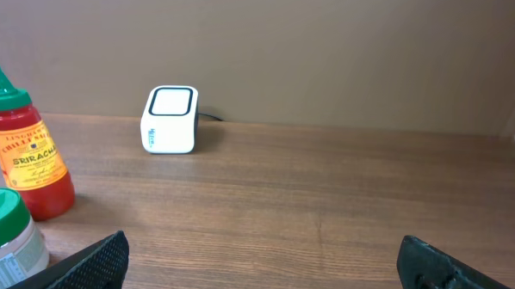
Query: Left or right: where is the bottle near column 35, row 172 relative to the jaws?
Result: left
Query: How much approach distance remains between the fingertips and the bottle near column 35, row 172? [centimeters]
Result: 19.6
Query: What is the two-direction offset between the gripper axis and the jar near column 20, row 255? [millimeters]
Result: left: 216 / down: 119
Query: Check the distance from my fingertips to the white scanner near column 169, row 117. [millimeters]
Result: 426
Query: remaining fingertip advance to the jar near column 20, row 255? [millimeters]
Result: 109
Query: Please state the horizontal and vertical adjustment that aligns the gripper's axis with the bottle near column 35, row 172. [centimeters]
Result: left: 25.7 / down: 8.5
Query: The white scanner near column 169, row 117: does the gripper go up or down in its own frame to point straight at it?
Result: down
